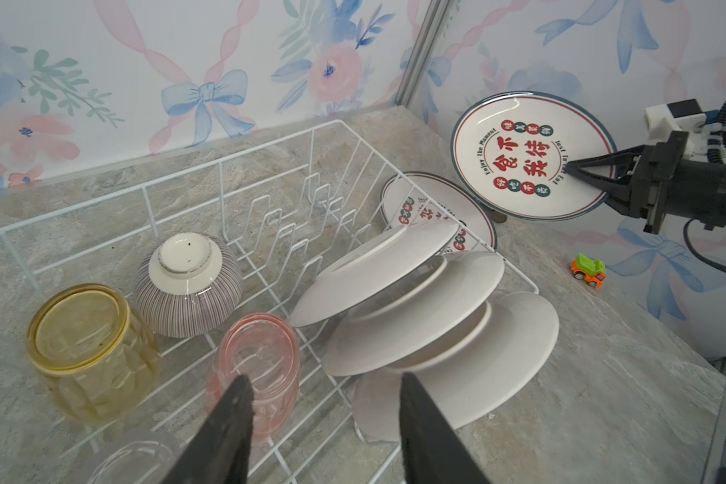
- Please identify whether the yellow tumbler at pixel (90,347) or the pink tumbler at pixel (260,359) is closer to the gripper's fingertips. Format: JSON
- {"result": "pink tumbler"}
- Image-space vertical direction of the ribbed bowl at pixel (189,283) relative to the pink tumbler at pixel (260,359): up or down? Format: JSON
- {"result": "up"}
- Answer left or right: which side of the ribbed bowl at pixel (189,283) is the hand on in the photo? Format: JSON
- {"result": "right"}
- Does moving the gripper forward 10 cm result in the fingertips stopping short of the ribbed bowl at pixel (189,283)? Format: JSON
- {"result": true}
